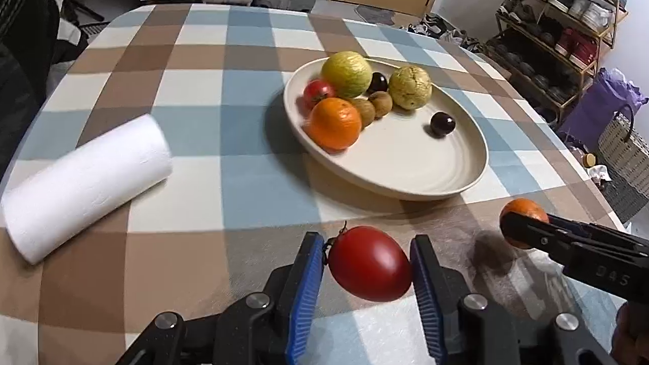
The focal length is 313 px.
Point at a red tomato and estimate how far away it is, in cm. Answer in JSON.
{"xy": [370, 271], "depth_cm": 10.9}
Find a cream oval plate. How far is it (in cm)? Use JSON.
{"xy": [426, 172], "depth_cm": 27.1}
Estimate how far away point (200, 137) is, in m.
0.221
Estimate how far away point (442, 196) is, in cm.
22.2
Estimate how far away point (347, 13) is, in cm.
194.9
